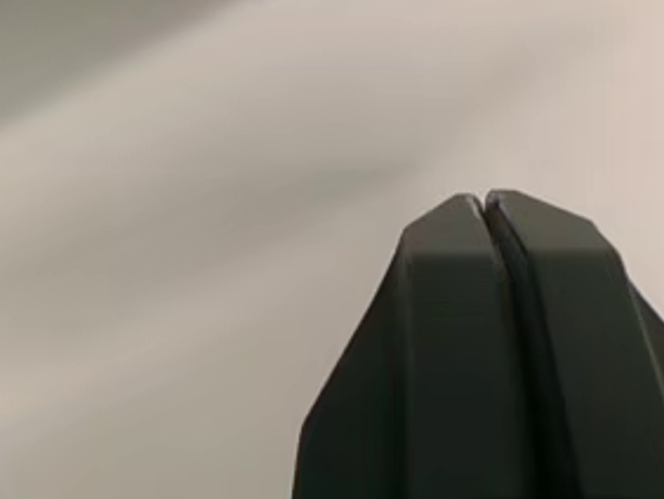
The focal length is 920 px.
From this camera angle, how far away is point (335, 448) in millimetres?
66

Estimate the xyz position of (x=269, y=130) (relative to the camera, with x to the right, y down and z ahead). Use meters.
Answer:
(-0.009, -0.018, 0.136)

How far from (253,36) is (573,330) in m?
0.09

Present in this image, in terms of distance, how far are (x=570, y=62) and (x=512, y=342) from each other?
0.253ft

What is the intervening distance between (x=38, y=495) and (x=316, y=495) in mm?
93

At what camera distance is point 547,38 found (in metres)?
0.13

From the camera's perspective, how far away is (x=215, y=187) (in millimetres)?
138

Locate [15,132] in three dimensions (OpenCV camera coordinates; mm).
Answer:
(-47, -18, 141)

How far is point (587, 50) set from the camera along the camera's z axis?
0.13 m

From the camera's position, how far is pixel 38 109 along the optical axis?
0.14 metres

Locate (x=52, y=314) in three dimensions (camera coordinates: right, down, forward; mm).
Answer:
(-41, 9, 142)

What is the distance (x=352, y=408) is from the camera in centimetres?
6.8

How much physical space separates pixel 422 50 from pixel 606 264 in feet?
0.23

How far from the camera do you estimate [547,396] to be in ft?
0.21

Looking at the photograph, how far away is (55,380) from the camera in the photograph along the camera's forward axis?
143 millimetres

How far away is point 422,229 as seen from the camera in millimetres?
81

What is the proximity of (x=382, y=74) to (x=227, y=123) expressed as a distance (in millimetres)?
24

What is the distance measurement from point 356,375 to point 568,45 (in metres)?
0.08
